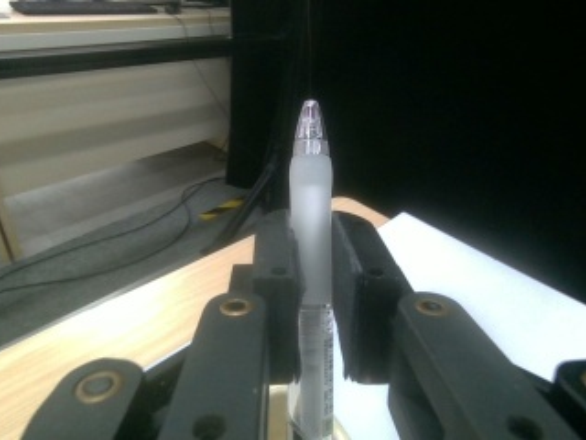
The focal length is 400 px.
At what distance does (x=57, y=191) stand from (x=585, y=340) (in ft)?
5.92

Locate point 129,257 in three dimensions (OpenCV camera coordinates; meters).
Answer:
(-0.583, 0.134, 1.379)

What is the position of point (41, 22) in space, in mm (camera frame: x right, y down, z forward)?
(-656, -513, 989)

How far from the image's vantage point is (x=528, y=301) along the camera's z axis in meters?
0.42

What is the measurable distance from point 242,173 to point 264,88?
37.8 cm

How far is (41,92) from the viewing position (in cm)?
112.5

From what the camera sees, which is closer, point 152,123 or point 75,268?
point 75,268

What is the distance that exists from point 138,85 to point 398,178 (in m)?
0.94

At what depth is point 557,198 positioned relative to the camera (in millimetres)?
753

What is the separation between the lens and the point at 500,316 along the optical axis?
399 mm

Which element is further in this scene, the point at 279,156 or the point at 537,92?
the point at 279,156

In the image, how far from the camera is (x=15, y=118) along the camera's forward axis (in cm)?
110.0

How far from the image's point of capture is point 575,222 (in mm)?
742

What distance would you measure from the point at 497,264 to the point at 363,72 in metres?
0.73

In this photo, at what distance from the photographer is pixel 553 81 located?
709mm

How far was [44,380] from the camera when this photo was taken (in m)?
0.30

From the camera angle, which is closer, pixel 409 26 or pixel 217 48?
pixel 409 26

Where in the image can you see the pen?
(310, 211)
